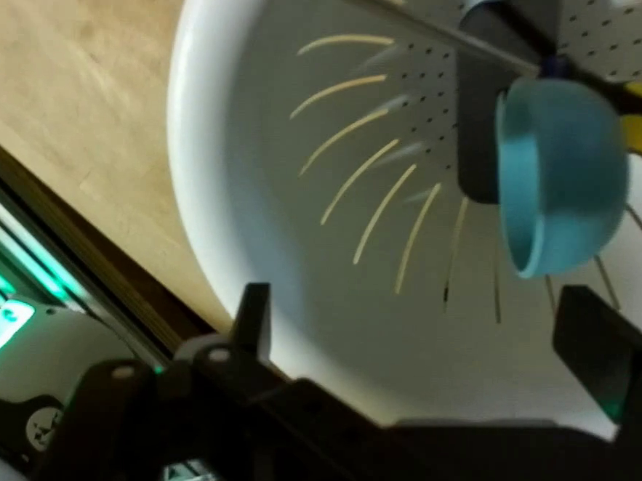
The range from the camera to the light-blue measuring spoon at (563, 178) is 16.0 cm.
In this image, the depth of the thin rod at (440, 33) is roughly 22.0 cm.
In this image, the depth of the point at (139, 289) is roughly 55.9 cm.
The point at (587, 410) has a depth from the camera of 23.7 cm.
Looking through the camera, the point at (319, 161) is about 26.8 cm away.
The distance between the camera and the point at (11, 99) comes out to 37.8 cm.
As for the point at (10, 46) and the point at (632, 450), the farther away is the point at (10, 46).
